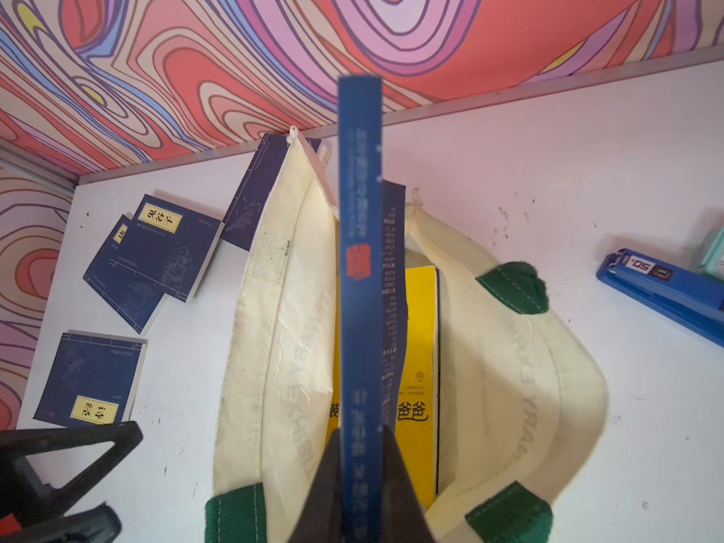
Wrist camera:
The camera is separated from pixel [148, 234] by 52.7 centimetres.
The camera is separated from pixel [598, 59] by 40.7 centimetres.
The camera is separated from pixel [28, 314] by 60.3 centimetres.
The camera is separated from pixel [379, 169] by 7.3 centimetres.
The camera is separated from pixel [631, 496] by 29.7 centimetres.
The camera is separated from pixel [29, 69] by 44.0 centimetres.
